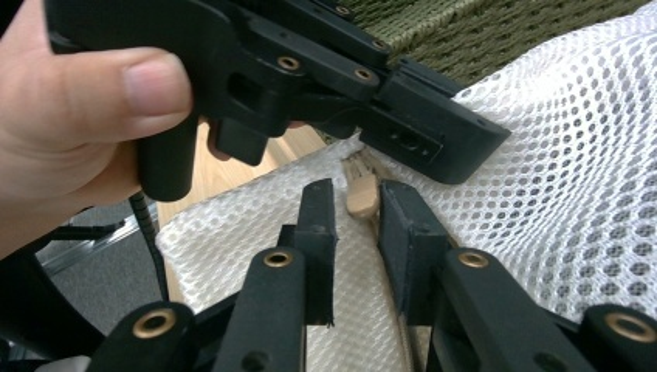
Please verify whether the lens is less than 200 mm from point x=200, y=56. True or false? True
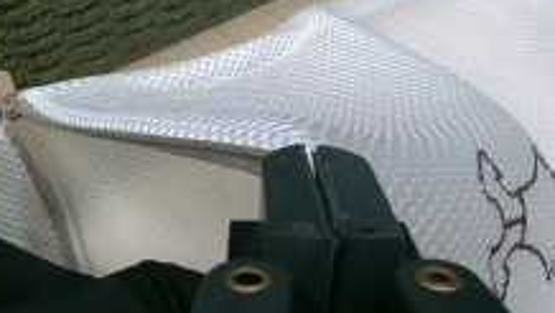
Please verify whether the lens is less than 600 mm from point x=54, y=49. True or false? True
